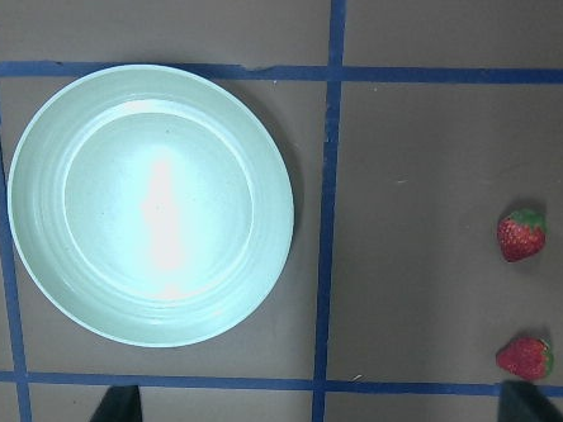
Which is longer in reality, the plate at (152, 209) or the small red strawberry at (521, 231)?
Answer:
The plate.
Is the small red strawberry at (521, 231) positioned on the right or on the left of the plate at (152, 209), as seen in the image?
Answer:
Right.
